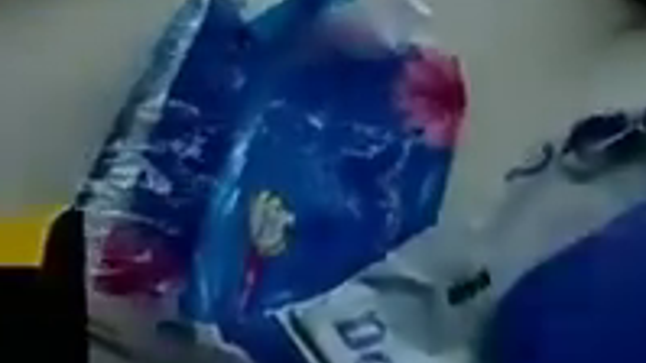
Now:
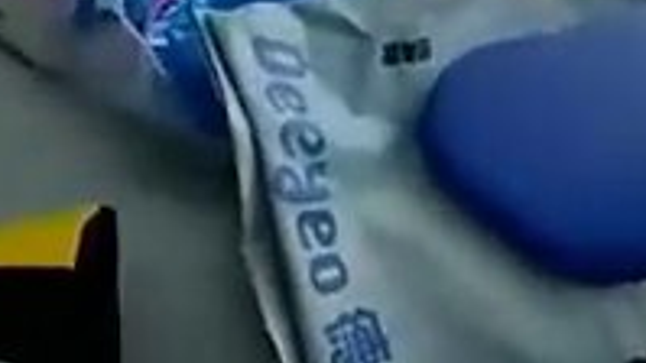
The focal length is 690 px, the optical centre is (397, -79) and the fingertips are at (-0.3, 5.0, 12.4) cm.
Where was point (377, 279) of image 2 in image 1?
out of view
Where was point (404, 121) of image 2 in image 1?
[476, 347]
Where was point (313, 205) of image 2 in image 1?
out of view
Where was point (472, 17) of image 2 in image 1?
[521, 235]
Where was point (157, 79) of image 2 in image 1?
out of view
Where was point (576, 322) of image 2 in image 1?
out of view
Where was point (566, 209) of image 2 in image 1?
out of view
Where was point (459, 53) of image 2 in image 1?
[516, 277]
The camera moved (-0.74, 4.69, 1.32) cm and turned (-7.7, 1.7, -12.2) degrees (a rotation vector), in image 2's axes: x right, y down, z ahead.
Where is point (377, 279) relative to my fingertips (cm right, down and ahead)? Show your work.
Match in image 1: out of view, so can't triangulate
Estimated depth ≈ 13.3 cm
Right of the camera ≈ -0.4 cm
Down from the camera ≈ 7.7 cm
From the fingertips = (right, down, depth) - fingertips = (-0.4, 7.7, 13.3) - (-0.3, 5.0, 12.4) = (-0.1, 2.7, 0.9) cm
Between the fingers? no
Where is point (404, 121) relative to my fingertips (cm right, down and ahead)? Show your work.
Match in image 1: (476, 347)
Lens distortion: too large to triangulate
Estimated depth ≈ 16.2 cm
Right of the camera ≈ 0.2 cm
Down from the camera ≈ 4.9 cm
From the fingertips = (right, down, depth) - fingertips = (0.2, 4.9, 16.2) - (-0.3, 5.0, 12.4) = (0.5, -0.1, 3.8) cm
Between the fingers? no
